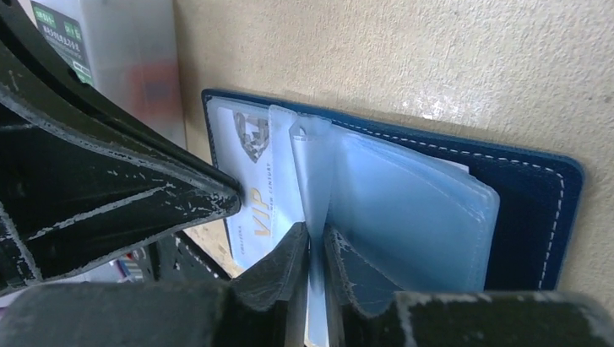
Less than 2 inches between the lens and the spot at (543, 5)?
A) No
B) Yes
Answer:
A
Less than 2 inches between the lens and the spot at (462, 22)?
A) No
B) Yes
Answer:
A
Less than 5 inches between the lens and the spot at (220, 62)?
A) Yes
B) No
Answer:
B
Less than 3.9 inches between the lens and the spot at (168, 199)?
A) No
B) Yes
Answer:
A
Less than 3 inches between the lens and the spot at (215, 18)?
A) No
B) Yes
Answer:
A
